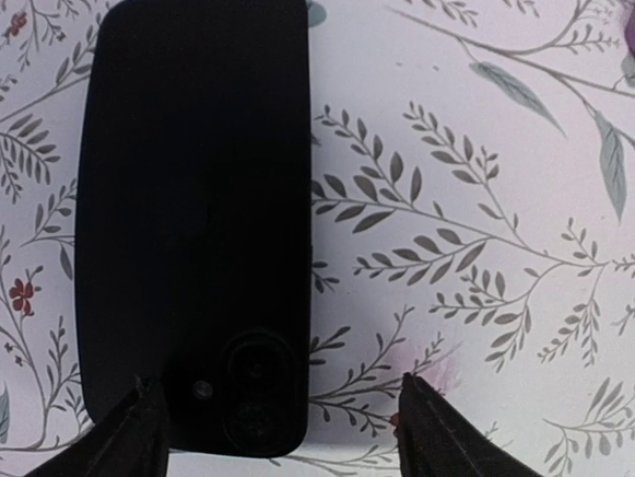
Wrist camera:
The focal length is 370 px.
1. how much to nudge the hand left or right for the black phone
It comes to 2.5 cm to the left.
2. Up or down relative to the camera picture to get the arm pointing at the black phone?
I'd say up.
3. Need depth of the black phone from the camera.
Around 10.1 cm.
